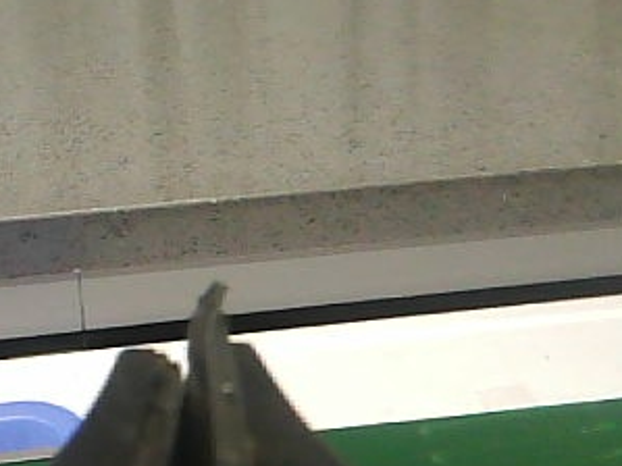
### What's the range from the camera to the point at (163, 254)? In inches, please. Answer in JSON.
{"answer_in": 23.3}

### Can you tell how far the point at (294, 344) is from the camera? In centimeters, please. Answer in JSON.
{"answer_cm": 62.9}

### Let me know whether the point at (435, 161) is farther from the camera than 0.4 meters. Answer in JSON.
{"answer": true}

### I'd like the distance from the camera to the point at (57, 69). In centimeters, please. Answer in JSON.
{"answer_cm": 78.1}

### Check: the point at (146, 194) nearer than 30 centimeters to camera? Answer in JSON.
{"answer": false}

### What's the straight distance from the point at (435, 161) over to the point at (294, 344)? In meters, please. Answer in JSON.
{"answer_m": 0.140}

